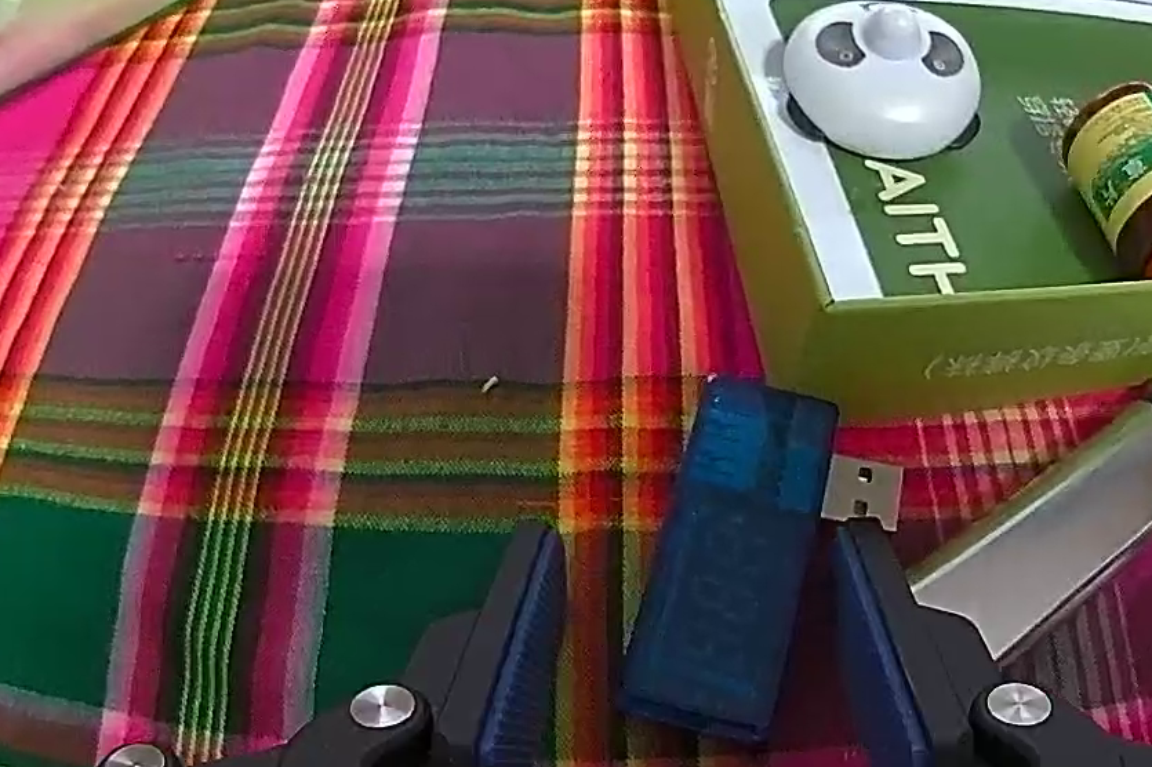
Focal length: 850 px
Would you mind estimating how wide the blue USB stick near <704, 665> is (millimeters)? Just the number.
21

